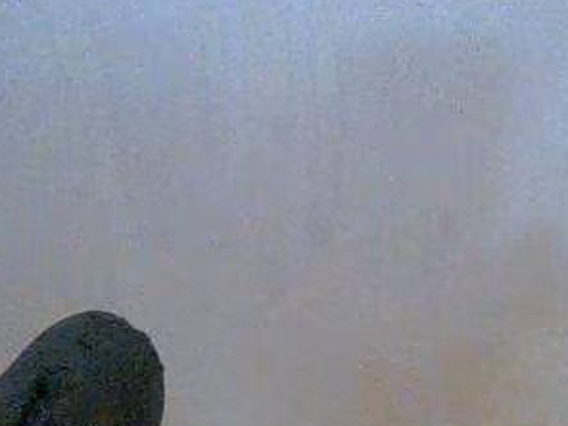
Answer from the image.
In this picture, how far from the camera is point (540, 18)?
0.214 m

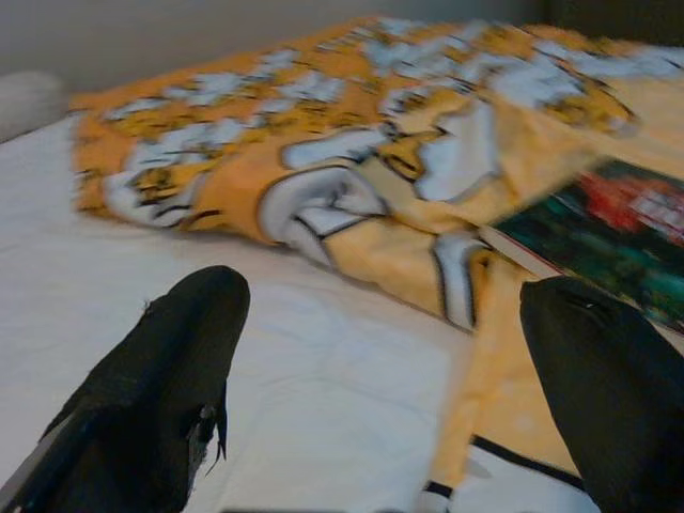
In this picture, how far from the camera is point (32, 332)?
0.413 m

